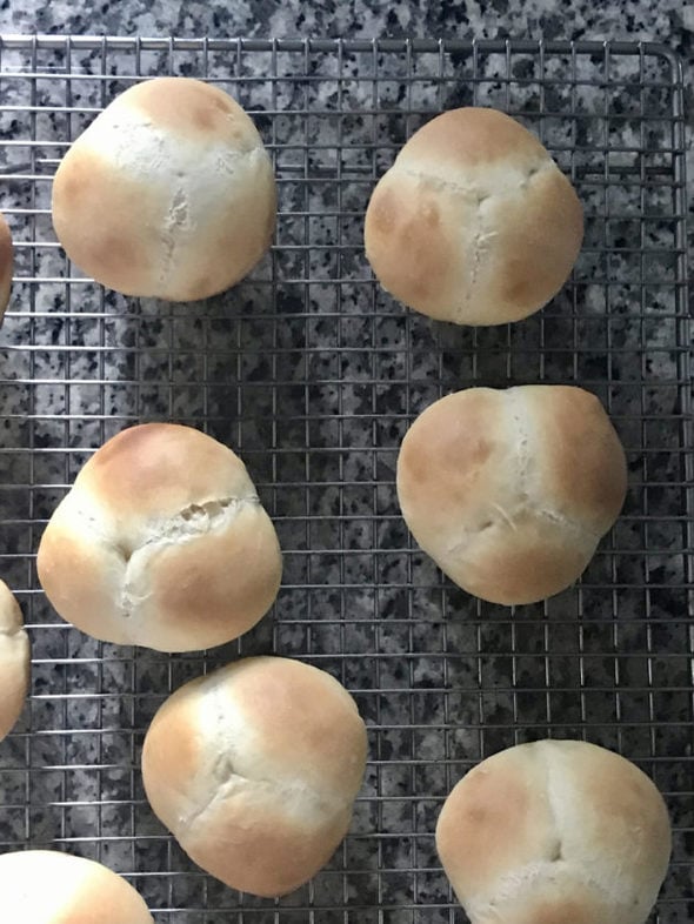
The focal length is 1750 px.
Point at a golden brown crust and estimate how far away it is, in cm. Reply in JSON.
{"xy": [161, 543], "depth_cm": 50.6}
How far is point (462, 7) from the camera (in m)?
0.561
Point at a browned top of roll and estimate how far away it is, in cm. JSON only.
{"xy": [473, 221], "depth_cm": 51.4}
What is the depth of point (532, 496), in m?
0.511
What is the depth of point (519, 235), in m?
0.516
